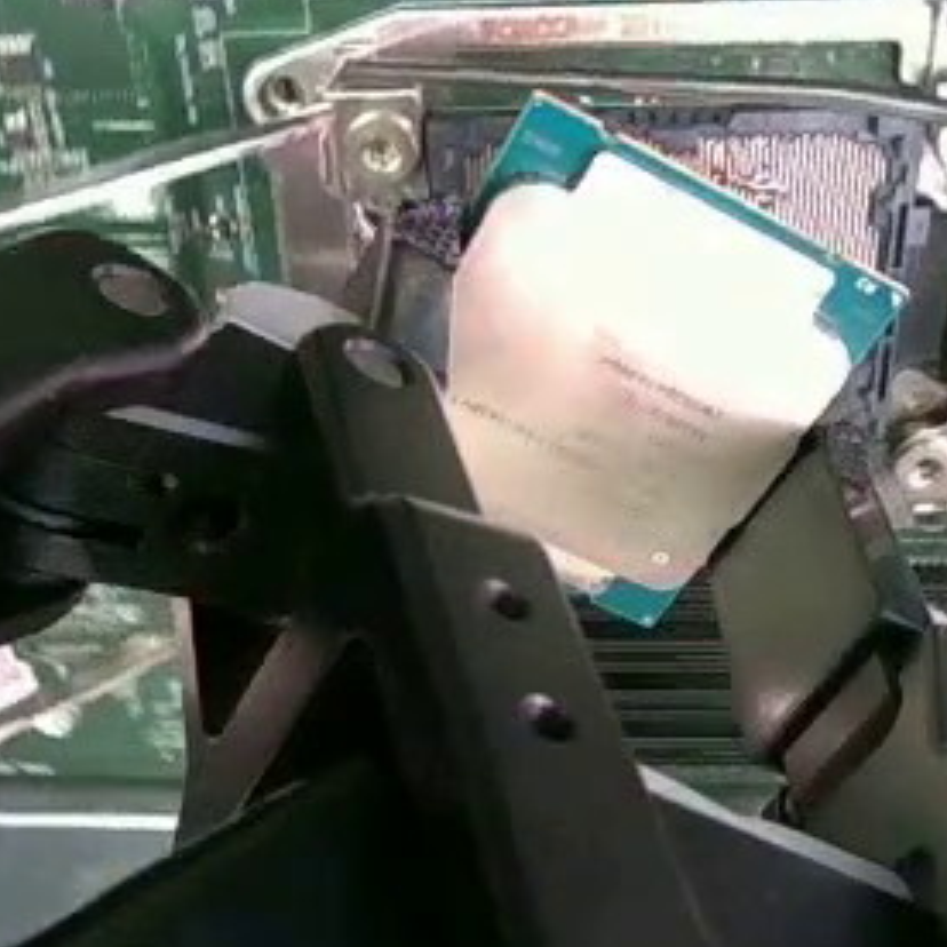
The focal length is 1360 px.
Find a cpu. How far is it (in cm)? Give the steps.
Location: (657, 348)
Edge pixels: (453, 283), (784, 463)
Size in the image = sqrt((784 - 453)^2 + (463 - 283)^2) = 377 px
Real size: about 4.2 cm
Depth = focal length * real size / size in the image = 1360 * 4.2 / 377 = 15.2 cm
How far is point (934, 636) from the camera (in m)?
0.123
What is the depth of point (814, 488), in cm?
14.6
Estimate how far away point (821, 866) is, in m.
0.090
